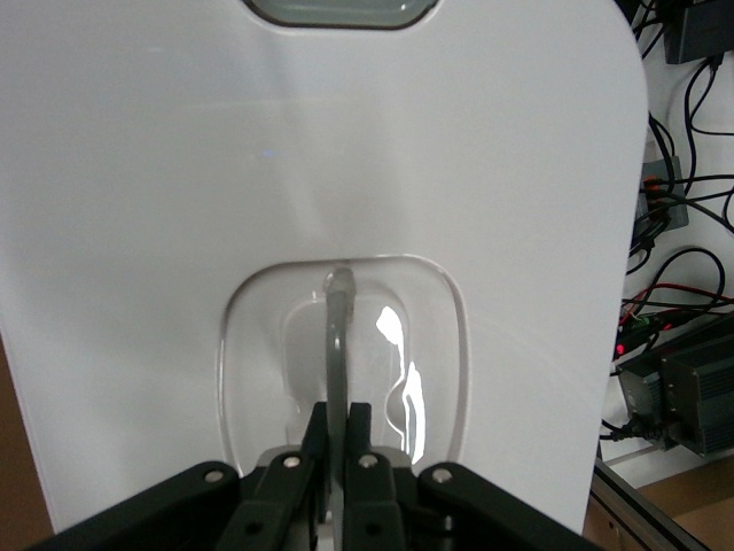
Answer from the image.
How far does pixel <52, 463> lie from the point of view of this shot?
18.9 cm.
What's the depth to pixel <674, 93>?
56.8 cm.
How far is pixel <428, 40> from where the picture was taken?
16.8 cm.
I'd like the distance from the camera to pixel <582, 59>.
17.2 cm.
How far does the camera sit from pixel <240, 318>?
19.3 cm.
